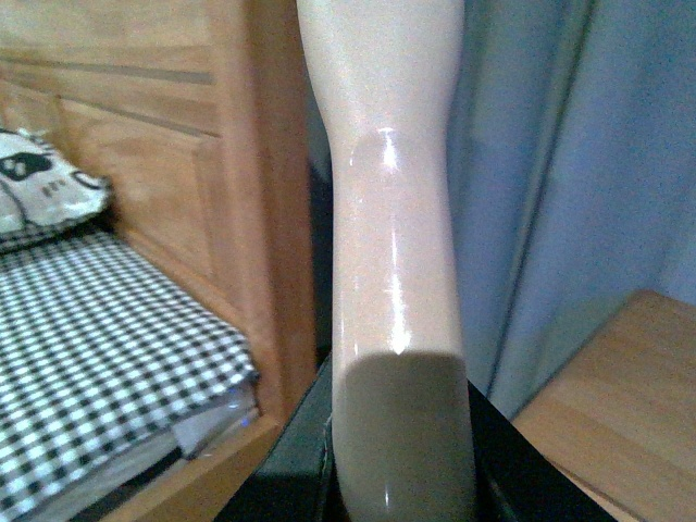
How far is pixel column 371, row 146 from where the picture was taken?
Relative to the camera, pixel column 371, row 146 sits at a depth of 8.5 centimeters.
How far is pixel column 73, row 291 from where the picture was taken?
Relative to the camera, pixel column 73, row 291 sits at a depth of 60.6 centimeters.
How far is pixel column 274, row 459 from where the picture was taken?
Relative to the camera, pixel column 274, row 459 sits at a depth of 6.5 centimeters.
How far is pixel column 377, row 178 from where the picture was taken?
Relative to the camera, pixel column 377, row 178 sits at a depth of 8.1 centimeters.
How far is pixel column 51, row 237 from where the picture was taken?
Relative to the camera, pixel column 51, row 237 sits at a depth of 73.9 centimeters.
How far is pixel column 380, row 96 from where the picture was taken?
Relative to the camera, pixel column 380, row 96 sits at a depth of 8.7 centimeters.
